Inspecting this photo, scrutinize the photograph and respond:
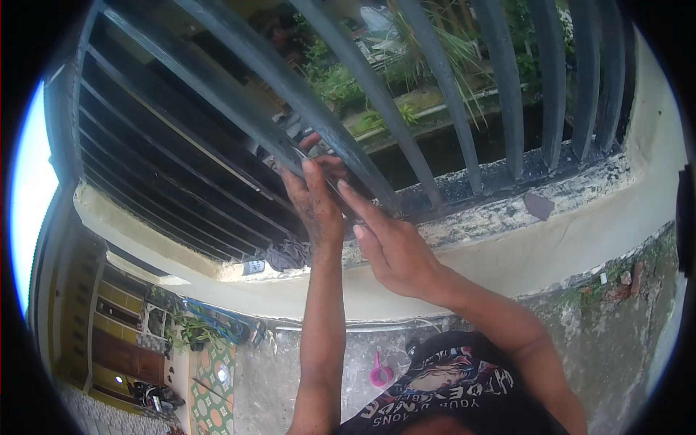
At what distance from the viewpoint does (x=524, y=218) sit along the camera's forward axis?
25.5 cm

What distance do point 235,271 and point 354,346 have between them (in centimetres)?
133.0

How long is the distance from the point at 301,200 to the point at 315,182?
0.138 feet

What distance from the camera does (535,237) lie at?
0.872 feet

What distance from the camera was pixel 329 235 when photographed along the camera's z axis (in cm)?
26.6

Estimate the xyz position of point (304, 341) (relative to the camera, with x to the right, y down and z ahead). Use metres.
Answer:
(-0.081, 0.198, 0.325)

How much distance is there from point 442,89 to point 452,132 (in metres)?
0.325

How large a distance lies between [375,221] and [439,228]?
15.0 centimetres

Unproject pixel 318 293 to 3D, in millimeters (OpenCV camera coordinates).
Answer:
(-51, 102, 303)

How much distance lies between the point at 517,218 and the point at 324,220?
272 millimetres

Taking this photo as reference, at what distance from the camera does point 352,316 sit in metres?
1.275

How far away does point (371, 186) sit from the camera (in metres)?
0.283

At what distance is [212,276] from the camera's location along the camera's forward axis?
0.594 metres

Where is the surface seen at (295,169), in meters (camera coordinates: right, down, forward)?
(-0.070, -0.062, 0.256)

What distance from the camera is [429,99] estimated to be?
1145 millimetres

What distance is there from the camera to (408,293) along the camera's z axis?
0.795ft

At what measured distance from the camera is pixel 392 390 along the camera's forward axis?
0.316 metres
